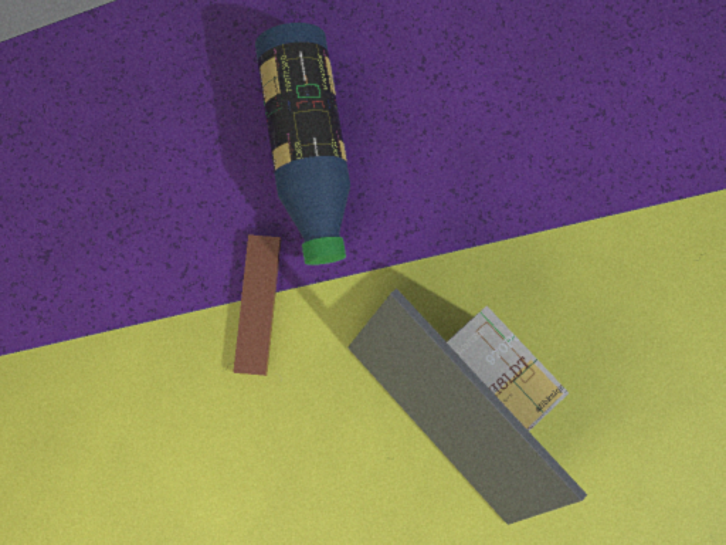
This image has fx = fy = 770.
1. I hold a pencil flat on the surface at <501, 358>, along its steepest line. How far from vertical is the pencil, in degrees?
Approx. 90 degrees
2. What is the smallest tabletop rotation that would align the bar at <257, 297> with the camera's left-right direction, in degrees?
Approx. 85 degrees
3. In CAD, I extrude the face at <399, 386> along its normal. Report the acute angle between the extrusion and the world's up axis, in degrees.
Approx. 65 degrees
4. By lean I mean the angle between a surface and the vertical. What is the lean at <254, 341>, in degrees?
Approx. 90 degrees
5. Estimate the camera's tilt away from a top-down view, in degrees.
Approx. 9 degrees
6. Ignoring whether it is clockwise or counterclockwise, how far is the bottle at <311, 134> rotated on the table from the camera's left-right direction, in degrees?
Approx. 81 degrees
